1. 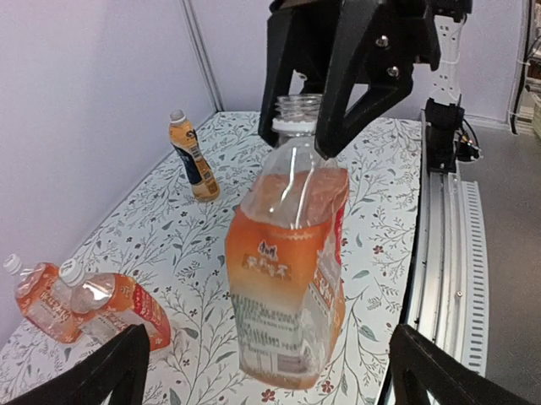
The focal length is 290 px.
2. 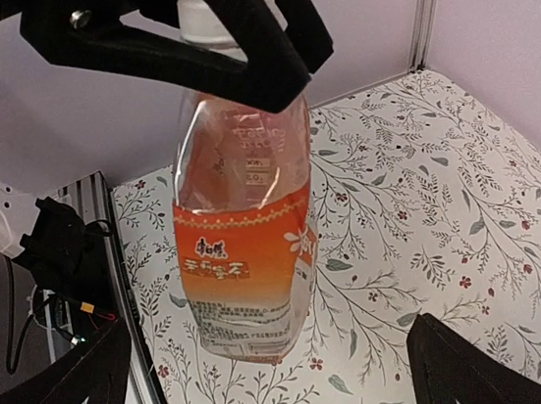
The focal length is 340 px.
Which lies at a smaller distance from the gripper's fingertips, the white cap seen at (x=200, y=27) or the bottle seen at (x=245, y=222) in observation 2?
The bottle.
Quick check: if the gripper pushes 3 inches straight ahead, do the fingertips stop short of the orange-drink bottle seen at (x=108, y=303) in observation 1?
Yes.
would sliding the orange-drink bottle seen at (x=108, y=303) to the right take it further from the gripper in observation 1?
No.
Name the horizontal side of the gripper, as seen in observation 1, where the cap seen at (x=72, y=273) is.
Left.
